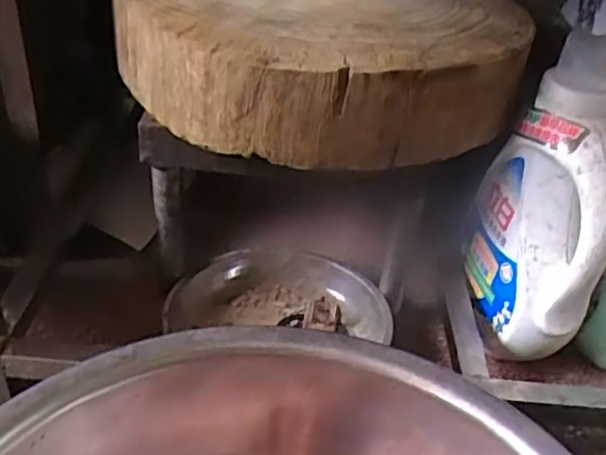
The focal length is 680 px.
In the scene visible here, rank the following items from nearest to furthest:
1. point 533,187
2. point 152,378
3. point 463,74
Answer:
point 152,378
point 463,74
point 533,187

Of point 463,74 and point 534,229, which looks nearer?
point 463,74

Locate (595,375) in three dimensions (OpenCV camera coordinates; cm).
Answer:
(30.0, 15.1, 67.8)

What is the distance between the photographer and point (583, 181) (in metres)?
0.544

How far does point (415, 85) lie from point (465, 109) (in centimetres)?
7.5

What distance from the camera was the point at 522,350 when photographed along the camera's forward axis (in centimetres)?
63.2

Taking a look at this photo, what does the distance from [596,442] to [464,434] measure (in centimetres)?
20.6

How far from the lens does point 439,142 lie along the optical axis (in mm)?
575

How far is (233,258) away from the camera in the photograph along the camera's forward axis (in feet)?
2.363

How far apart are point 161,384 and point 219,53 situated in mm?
245

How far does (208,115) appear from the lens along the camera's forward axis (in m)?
0.532

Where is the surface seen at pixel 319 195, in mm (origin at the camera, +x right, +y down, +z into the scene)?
(19, -35, 776)

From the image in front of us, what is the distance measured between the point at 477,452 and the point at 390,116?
0.839 ft

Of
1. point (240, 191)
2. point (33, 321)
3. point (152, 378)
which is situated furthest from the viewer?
point (240, 191)

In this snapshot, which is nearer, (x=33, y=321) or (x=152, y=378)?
(x=152, y=378)

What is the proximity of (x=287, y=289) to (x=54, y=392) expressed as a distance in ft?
1.078

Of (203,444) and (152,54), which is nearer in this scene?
(203,444)

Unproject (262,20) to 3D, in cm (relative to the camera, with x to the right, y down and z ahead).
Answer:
(-3.3, -16.5, 55.9)

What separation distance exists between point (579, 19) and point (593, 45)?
0.897 ft

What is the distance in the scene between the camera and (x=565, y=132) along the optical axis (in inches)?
22.36

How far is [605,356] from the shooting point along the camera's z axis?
668 mm

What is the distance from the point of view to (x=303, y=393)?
0.508 m

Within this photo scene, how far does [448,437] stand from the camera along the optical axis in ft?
1.572
